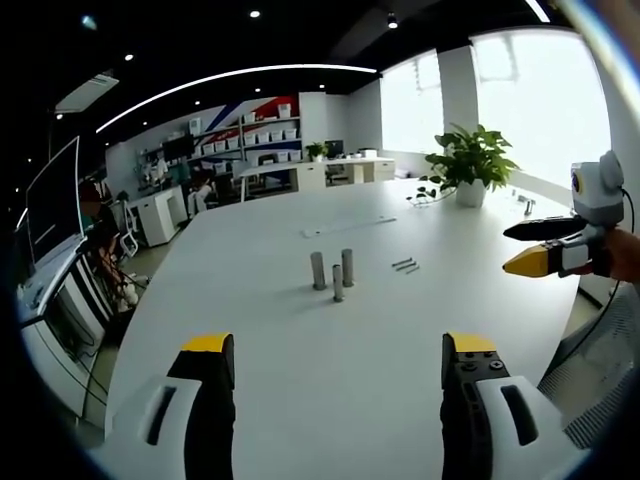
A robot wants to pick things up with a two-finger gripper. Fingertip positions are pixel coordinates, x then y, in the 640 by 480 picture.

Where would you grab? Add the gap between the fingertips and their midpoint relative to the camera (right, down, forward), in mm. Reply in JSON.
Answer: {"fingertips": [[306, 271], [329, 270]], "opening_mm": 39, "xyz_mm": [-25, 46, 352]}

